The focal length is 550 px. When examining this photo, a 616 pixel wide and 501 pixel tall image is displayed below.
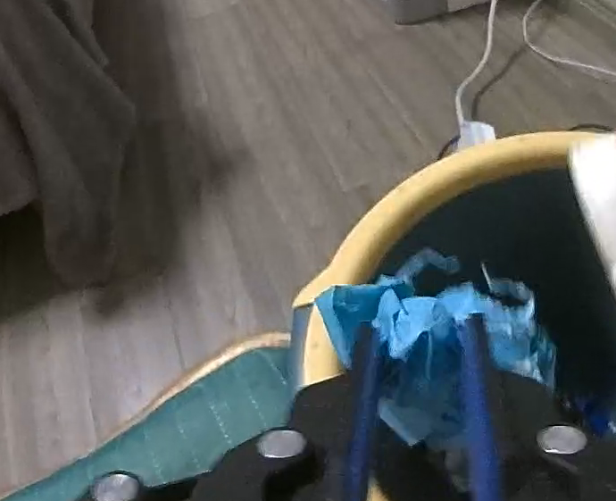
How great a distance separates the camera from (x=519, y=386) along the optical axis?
0.09 m

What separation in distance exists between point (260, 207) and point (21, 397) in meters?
0.38

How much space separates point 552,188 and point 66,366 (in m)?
0.55

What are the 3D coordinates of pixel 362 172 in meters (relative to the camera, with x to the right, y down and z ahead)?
(0.065, -0.095, 0.664)

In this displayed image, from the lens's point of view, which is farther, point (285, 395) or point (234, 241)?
point (234, 241)

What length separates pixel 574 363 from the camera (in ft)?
1.27

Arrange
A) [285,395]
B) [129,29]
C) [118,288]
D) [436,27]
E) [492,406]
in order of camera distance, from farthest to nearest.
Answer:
[129,29] > [436,27] > [118,288] > [285,395] > [492,406]

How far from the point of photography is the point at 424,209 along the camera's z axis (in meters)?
0.28

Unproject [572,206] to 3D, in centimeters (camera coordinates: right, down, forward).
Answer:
(15.5, -2.5, 29.7)

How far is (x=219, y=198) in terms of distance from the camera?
2.271 feet

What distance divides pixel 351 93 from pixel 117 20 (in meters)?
0.68

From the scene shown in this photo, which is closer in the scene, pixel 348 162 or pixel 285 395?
pixel 285 395

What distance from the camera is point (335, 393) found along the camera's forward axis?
98 millimetres

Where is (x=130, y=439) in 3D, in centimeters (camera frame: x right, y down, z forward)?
(-9.2, 9.4, 25.5)

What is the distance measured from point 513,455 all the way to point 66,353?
624 mm

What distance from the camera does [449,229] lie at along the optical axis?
0.29 metres

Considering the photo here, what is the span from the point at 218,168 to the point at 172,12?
0.54 metres

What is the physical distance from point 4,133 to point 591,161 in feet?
1.82

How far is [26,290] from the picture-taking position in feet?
2.21

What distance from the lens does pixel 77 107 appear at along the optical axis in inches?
24.93

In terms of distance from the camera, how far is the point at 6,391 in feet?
1.92

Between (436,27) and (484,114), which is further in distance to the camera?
(436,27)

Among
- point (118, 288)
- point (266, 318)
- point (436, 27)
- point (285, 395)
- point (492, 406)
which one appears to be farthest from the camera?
point (436, 27)
